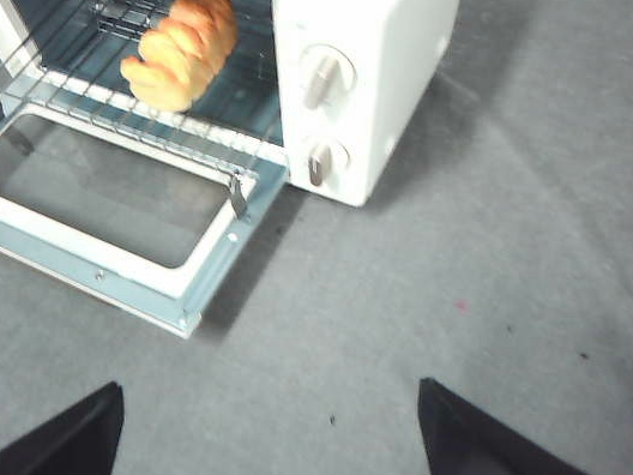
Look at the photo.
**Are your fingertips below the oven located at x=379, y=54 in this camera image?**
Yes.

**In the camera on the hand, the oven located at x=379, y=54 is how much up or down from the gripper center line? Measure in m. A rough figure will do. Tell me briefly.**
Roughly 0.07 meters up.

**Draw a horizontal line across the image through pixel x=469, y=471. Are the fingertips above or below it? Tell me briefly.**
The fingertips appear above pixel x=469, y=471 in the image.

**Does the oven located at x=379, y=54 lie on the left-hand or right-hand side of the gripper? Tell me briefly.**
Right!

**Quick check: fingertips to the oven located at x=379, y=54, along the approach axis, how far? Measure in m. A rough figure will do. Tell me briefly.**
Close to 0.22 meters.

